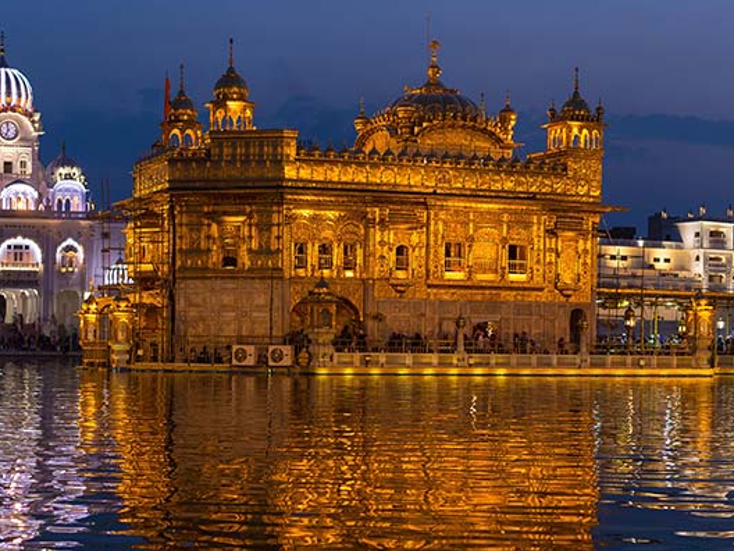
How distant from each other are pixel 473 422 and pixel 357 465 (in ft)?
30.3

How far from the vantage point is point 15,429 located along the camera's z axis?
25.6m

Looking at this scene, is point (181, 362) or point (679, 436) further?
point (181, 362)

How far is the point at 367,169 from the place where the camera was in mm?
63568

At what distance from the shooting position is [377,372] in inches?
2185

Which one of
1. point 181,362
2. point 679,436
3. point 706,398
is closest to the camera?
point 679,436

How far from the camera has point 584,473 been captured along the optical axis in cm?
1891

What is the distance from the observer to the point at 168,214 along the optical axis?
6205cm

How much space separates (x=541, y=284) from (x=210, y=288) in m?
14.9

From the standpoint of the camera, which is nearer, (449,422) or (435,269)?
(449,422)

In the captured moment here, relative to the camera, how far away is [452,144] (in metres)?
69.1

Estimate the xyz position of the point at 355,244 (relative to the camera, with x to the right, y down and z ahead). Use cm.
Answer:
(-49, -129, 6330)

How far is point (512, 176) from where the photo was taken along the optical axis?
66.4 meters

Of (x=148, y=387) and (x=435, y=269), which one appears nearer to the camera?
(x=148, y=387)

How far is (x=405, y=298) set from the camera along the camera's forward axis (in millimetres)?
63889

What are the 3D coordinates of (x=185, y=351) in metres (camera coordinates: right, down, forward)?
(-7.14, 2.98, 60.51)

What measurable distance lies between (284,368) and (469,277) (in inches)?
489

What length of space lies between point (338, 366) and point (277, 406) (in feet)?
71.1

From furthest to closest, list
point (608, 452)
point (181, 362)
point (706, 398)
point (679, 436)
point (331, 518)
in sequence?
1. point (181, 362)
2. point (706, 398)
3. point (679, 436)
4. point (608, 452)
5. point (331, 518)

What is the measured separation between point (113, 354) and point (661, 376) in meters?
21.3

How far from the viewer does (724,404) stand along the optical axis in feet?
127

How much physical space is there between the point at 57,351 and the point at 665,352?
3230cm

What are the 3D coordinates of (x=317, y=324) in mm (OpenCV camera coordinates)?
(-1886, 1887, 58649)
